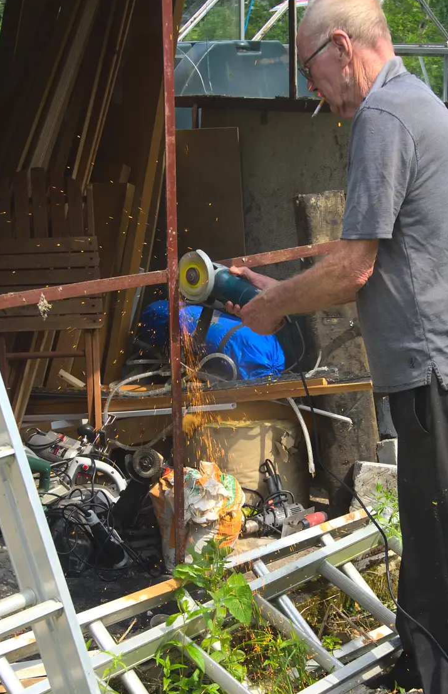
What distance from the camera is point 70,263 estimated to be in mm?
5145

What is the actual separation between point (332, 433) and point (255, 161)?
295 cm

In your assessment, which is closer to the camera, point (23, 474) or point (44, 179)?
point (23, 474)

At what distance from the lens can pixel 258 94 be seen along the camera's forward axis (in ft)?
42.5

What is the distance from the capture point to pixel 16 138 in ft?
19.1

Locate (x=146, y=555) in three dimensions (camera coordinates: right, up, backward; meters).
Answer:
(-0.39, -1.05, -4.45)

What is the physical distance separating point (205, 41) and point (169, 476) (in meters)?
9.99

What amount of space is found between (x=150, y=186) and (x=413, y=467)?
420 centimetres

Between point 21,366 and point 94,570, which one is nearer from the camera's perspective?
point 94,570

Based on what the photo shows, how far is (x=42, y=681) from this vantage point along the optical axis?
9.19 ft

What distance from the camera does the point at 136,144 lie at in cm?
654

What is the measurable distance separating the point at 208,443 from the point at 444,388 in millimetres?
2248

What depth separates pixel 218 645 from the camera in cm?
315

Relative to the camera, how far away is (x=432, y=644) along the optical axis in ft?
9.14

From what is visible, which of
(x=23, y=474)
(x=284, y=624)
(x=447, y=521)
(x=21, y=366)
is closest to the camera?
(x=23, y=474)

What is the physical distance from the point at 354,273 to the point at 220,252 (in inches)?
176

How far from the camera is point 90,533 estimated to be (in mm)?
4446

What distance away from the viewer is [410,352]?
2686 mm

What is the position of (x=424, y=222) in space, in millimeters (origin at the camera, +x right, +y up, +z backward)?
(593, 367, -2629)

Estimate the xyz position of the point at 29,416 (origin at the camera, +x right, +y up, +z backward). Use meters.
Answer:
(-1.15, -0.41, -5.24)

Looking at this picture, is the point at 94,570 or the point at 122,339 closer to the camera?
the point at 94,570

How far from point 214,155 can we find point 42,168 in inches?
76.2

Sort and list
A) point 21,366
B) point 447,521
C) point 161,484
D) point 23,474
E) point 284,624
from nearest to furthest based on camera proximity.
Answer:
1. point 23,474
2. point 447,521
3. point 284,624
4. point 161,484
5. point 21,366
